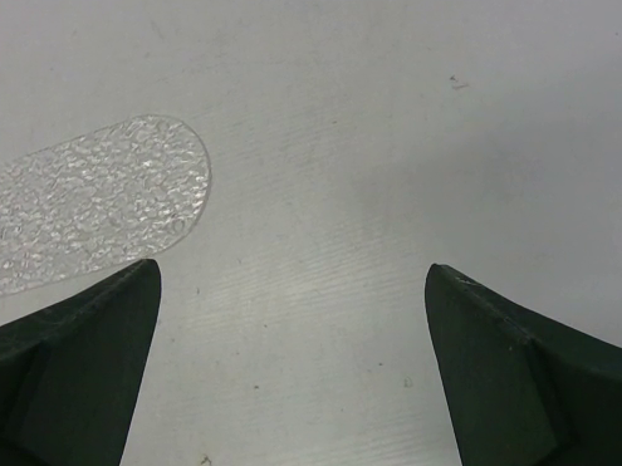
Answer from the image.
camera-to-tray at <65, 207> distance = 40.4 centimetres
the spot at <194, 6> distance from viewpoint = 40.5 centimetres
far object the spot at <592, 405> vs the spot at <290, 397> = the spot at <290, 397>
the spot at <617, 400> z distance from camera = 6.2 centimetres
